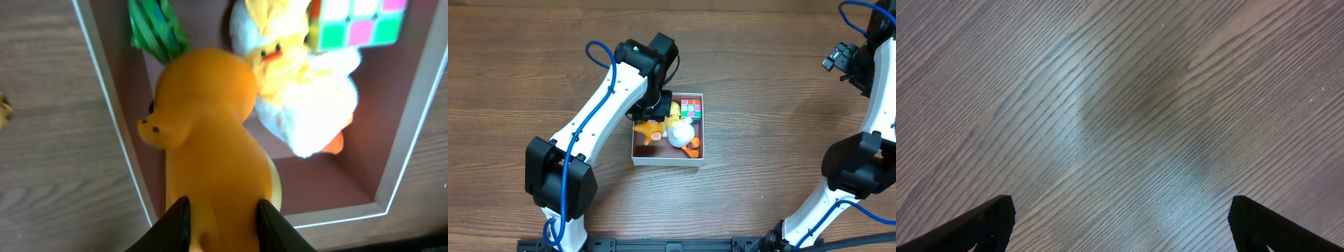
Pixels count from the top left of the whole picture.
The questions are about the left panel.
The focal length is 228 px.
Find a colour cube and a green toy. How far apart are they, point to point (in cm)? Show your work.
Colour cube: at (357, 21), depth ≈ 14.6 cm
Green toy: at (157, 32), depth ≈ 14.6 cm
Difference in the image plane ≈ 12.9 cm
Depth difference = 14.6 − 14.6 = 0.0 cm
Distance = √(difference in the image plane² + depth difference²) = √(12.9² + 0.0²) = 12.9 cm
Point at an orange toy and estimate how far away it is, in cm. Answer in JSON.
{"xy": [210, 140], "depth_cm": 9.4}
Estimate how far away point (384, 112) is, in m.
0.171
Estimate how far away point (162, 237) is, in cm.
6.2
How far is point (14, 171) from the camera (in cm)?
24.0
